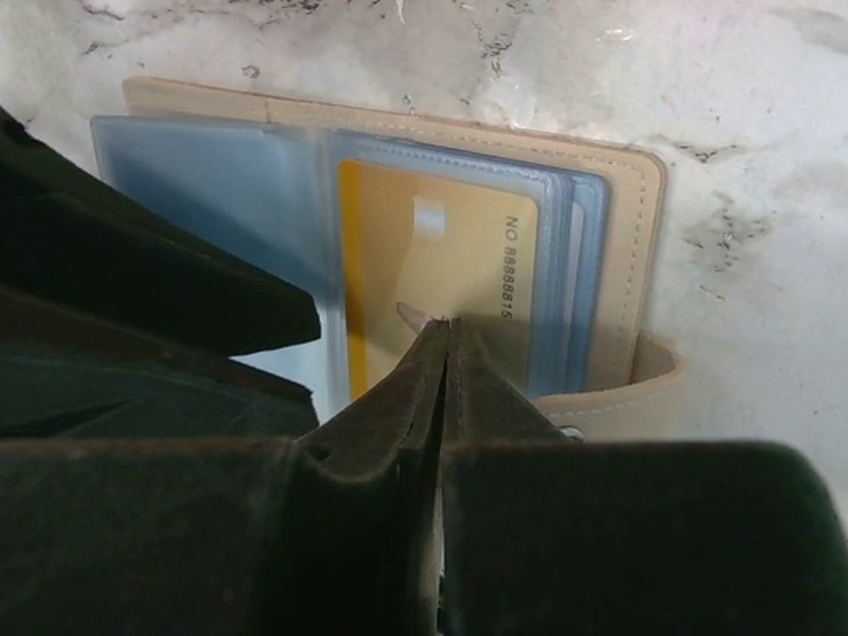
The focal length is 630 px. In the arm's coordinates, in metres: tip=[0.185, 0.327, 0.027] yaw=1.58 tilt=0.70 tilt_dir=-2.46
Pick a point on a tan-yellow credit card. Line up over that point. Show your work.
Tan-yellow credit card: at (444, 251)
Going straight down, the gripper lands at: (481, 313)
Error right in the image: about -0.004 m
Error up in the image: about 0.019 m
Image right, in the arm's axes = (cos(yaw), sin(yaw)) = (cos(1.58), sin(1.58)) = (-0.009, 1.000)
Image up, in the arm's axes = (-sin(yaw), cos(yaw)) = (-1.000, -0.009)
Move = error right * image right + error up * image up = -0.004 * (-0.009, 1.000) + 0.019 * (-1.000, -0.009) = (-0.019, -0.004) m
New position = tip + move = (0.185, 0.327) + (-0.019, -0.004) = (0.166, 0.323) m
Length of the move = sqrt((-0.019)^2 + (-0.004)^2) = 0.019 m
Lined up before moving (within 0.02 m)? 0.019 < 0.02, so yes
